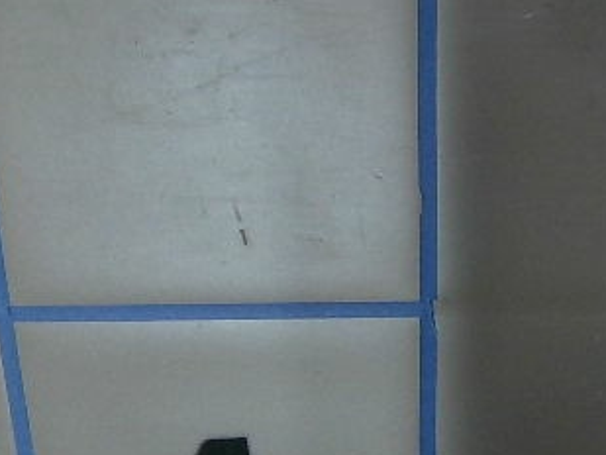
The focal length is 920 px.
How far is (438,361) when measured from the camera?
0.536 meters

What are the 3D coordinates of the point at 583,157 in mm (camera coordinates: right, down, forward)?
(151, -37, 479)

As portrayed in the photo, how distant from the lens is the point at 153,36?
19.12 inches

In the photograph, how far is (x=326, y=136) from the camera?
49.4cm

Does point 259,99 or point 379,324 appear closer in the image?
point 259,99

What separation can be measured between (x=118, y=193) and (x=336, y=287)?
13.0cm

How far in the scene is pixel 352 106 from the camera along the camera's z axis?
0.486 meters

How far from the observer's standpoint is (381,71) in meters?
0.477

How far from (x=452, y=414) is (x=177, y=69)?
255 millimetres

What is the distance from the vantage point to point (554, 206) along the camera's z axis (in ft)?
1.613

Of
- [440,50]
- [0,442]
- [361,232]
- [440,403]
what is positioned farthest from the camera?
[0,442]

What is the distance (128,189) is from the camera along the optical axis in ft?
1.706

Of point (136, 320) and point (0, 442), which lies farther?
point (0, 442)

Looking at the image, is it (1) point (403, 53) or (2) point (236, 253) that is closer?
(1) point (403, 53)

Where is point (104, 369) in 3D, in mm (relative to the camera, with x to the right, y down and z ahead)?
(-113, 82, 564)

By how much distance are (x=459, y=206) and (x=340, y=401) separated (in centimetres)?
14.1

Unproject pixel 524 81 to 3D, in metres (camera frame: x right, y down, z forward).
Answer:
(0.116, -0.077, 0.468)

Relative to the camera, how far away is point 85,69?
0.498m

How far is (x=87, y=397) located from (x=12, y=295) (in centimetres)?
7.4

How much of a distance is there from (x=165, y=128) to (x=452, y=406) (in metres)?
0.231

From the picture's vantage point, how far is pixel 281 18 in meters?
0.473

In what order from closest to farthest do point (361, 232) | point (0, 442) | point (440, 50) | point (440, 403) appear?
point (440, 50)
point (361, 232)
point (440, 403)
point (0, 442)

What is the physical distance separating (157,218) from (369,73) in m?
0.144
